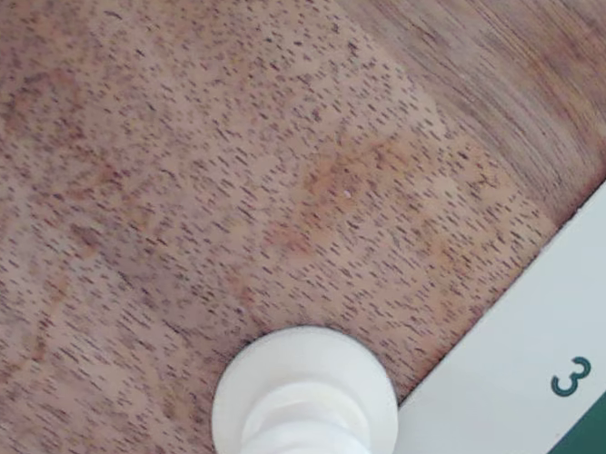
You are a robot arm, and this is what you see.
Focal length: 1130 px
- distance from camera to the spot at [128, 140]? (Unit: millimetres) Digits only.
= 149
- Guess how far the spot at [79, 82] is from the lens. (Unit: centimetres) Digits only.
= 14.7
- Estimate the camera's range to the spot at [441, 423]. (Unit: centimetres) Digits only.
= 15.6
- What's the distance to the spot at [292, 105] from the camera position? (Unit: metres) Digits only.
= 0.148
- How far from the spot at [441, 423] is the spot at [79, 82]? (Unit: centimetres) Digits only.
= 6.9
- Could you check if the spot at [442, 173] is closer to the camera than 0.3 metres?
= yes
